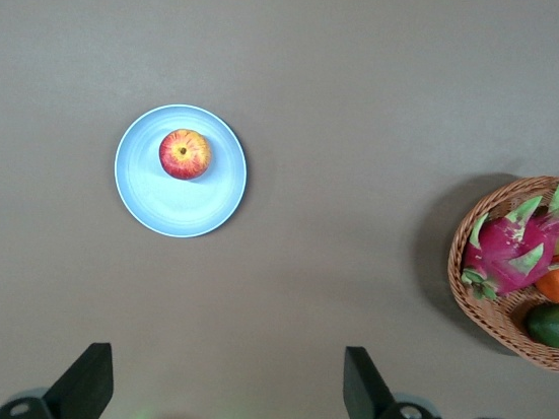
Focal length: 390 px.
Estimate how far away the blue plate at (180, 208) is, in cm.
58.9
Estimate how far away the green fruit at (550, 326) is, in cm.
59.9
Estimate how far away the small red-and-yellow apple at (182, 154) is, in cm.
53.5
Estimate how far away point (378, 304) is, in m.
0.643
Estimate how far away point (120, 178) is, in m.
0.592
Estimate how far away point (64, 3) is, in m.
0.567
